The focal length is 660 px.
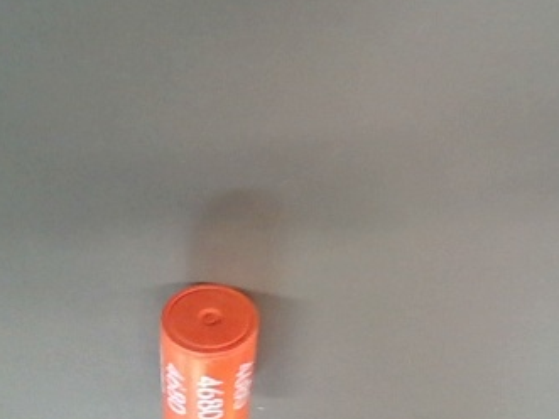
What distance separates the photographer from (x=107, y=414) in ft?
1.32

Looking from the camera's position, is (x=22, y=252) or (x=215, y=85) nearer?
(x=215, y=85)

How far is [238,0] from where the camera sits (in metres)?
0.24

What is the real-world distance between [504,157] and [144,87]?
0.15m

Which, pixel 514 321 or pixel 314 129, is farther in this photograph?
pixel 514 321

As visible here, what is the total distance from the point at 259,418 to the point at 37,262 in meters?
0.15

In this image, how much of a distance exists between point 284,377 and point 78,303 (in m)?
0.12

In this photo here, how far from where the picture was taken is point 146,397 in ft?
1.27

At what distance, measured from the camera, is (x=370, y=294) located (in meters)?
0.32

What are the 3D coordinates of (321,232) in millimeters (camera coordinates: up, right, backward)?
(-11, 20, -298)

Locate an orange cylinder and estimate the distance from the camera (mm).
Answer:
[210,369], 297 mm

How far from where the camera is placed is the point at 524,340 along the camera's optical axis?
1.056ft

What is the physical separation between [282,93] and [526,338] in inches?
6.96

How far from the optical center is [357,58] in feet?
0.81

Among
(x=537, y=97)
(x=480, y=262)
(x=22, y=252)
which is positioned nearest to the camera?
(x=537, y=97)

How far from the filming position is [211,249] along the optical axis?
12.34 inches

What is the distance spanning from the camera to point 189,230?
1.011 ft

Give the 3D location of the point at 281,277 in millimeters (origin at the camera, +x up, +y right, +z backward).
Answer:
(-34, 1, -318)
